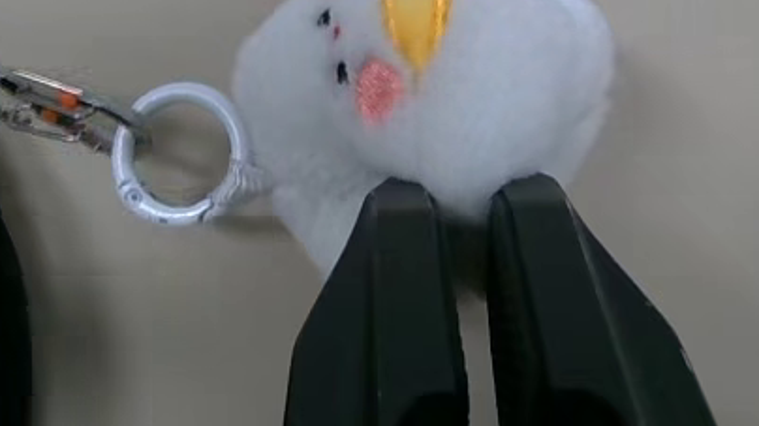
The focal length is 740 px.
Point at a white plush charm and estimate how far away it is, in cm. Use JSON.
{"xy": [444, 74], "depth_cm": 8.9}
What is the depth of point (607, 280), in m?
0.071
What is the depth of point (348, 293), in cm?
7.1
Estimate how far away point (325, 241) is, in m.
0.101
